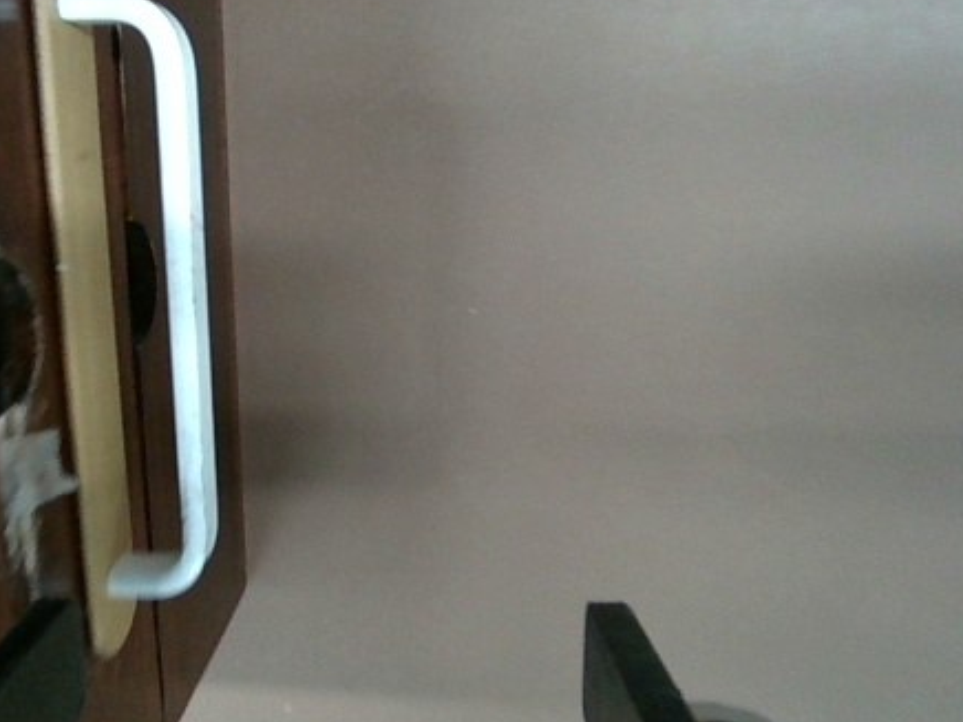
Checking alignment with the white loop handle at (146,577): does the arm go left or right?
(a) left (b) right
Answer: (a)
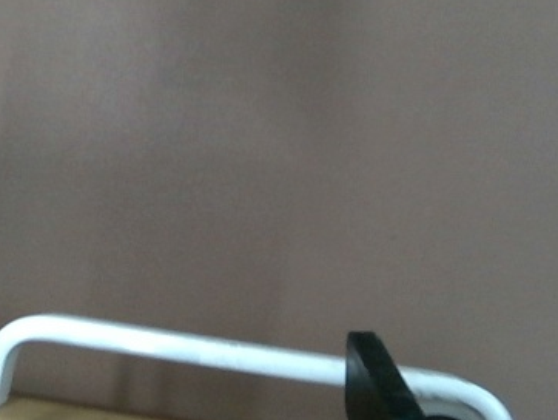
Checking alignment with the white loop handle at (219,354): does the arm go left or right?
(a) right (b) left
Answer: (a)
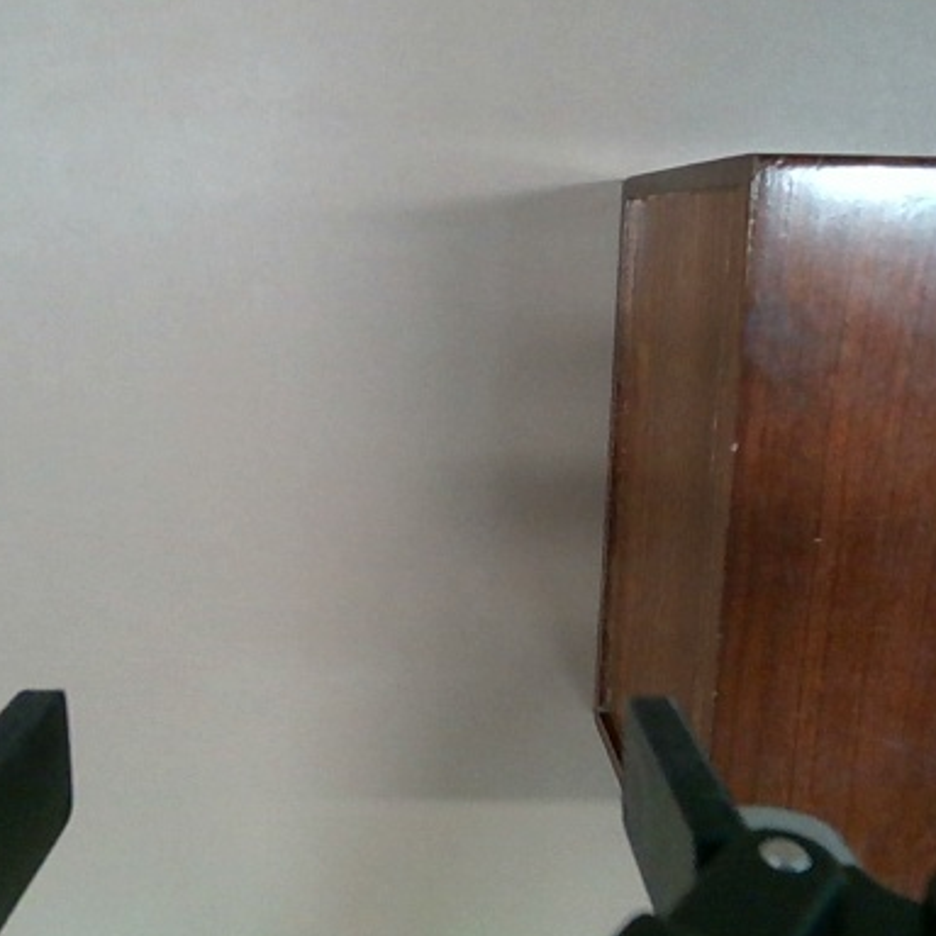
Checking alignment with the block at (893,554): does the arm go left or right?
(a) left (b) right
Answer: (b)
